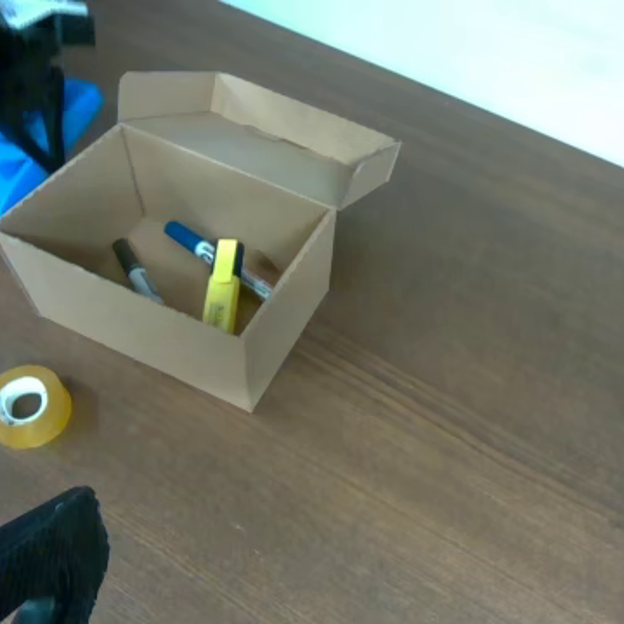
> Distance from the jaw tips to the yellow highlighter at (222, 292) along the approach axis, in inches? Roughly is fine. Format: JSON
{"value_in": 13}
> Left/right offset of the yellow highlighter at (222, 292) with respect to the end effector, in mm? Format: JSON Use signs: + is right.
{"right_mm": -126}
